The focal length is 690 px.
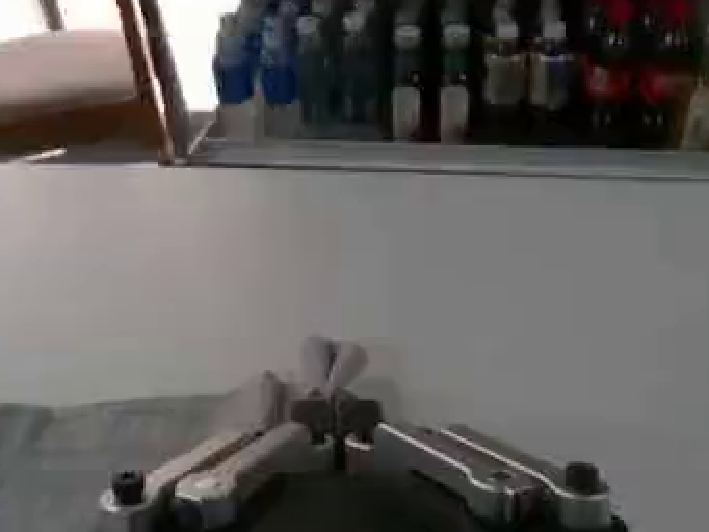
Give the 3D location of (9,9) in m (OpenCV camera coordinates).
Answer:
(-0.920, -0.683, 1.777)

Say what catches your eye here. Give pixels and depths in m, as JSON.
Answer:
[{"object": "shirt", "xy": [40, 472], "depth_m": 0.222}]

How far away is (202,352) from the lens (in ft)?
0.86

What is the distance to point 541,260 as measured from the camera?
11.40 inches

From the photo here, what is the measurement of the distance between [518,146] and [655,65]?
8.54 inches

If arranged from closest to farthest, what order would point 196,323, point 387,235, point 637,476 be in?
point 637,476 < point 196,323 < point 387,235

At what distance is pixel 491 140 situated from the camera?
3.602ft

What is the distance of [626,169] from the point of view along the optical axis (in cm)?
104.5

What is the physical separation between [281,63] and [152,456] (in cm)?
93.9

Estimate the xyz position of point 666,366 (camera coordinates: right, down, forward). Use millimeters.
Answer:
(107, 35, 243)

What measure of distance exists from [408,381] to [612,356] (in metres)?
0.07

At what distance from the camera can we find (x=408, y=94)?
1075 millimetres

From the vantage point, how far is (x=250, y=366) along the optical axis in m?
0.25

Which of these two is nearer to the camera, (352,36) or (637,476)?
(637,476)

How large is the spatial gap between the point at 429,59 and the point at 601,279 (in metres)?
0.85

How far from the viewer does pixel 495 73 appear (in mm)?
1035

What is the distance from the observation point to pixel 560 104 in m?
1.06

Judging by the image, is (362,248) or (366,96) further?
(366,96)
